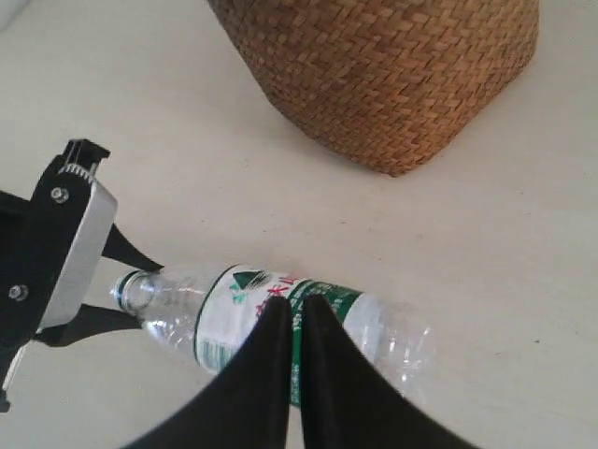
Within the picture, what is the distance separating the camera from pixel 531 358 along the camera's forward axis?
0.26 meters

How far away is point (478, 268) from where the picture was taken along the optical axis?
0.978ft

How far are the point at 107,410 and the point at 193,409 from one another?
326mm

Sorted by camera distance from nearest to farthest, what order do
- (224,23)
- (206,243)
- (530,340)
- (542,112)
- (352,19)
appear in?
1. (352,19)
2. (530,340)
3. (224,23)
4. (542,112)
5. (206,243)

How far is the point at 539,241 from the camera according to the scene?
0.961 ft

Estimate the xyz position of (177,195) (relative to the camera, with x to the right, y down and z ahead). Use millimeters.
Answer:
(-115, -10, 441)

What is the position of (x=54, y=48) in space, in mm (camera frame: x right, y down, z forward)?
(-376, -244, 722)

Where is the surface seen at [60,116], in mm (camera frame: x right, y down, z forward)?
(-307, -115, 603)

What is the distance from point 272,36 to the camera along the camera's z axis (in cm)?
26.9

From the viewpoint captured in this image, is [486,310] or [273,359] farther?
[486,310]

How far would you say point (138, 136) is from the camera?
0.52m

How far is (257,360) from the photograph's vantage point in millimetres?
84

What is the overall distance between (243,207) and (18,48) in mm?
621

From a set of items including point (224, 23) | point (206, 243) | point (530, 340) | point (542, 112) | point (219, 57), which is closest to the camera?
point (530, 340)

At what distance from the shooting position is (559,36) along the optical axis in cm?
37.1

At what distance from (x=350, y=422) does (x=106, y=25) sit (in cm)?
75.7

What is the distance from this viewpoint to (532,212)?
0.999 ft

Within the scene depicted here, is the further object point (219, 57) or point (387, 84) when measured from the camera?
point (219, 57)

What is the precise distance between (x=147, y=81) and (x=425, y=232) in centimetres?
40.6

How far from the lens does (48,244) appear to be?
20.7 cm

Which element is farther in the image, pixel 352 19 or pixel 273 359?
pixel 352 19

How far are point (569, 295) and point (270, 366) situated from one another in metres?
0.25

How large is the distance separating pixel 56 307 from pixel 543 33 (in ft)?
1.31
